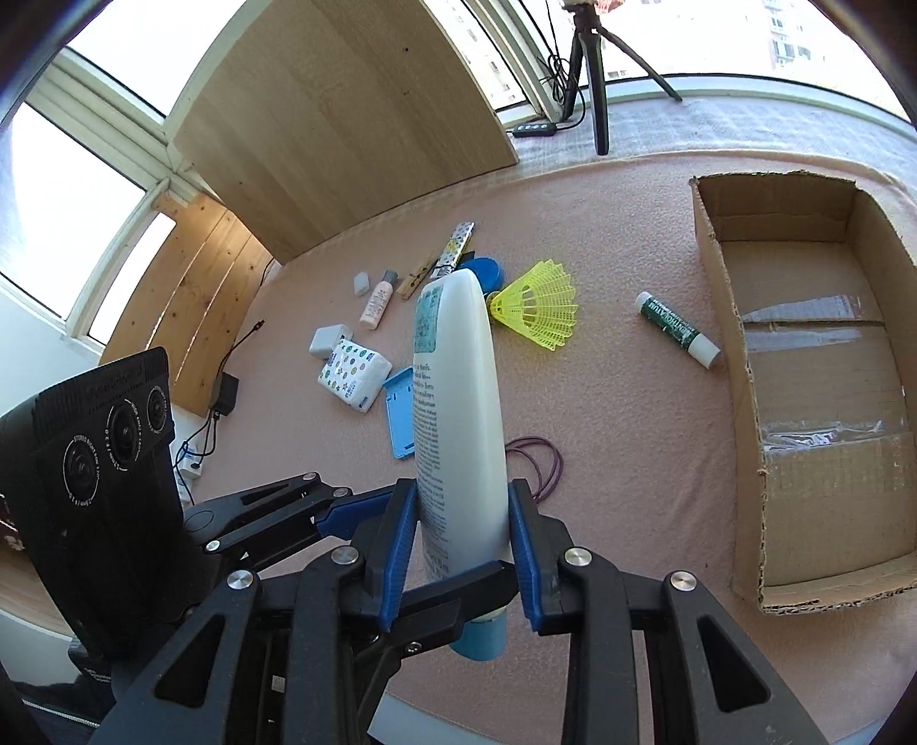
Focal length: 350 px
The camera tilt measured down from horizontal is 49°.
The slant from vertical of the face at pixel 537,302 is 14°.
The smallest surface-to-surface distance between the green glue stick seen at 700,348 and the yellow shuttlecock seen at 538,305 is 2 in.
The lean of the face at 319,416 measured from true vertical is 90°.
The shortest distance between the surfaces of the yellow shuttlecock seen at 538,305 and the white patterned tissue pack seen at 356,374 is 4 in.
